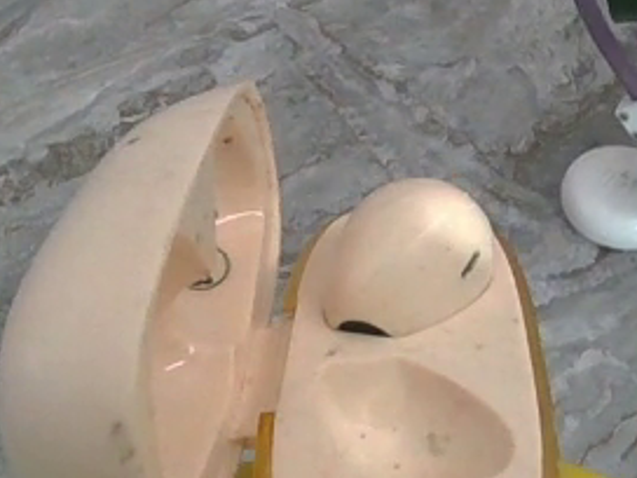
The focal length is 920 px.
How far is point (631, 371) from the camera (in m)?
0.33
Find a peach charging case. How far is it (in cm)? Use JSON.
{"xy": [406, 460], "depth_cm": 7.0}
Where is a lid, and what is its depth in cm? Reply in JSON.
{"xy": [139, 317], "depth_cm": 5.8}
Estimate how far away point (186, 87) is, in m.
0.45
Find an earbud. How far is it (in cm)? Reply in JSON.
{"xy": [411, 265], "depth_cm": 8.0}
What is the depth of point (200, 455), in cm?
6.6
